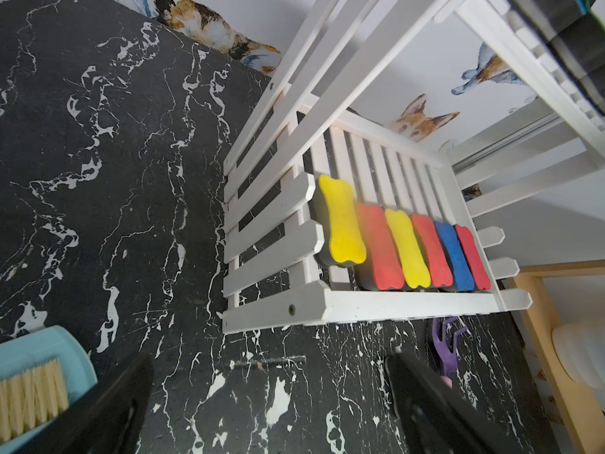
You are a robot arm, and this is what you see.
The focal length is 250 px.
**Distance and direction, both horizontal and vertical, from the gripper's aim to the brush at (0,412) in centimeters? Leave out the unit. Positive means right and up.**
[-18.9, -10.1]

**Would the brush at (0,412) remain out ahead of the end effector after it moves 2 centimetres forward?**
Yes.

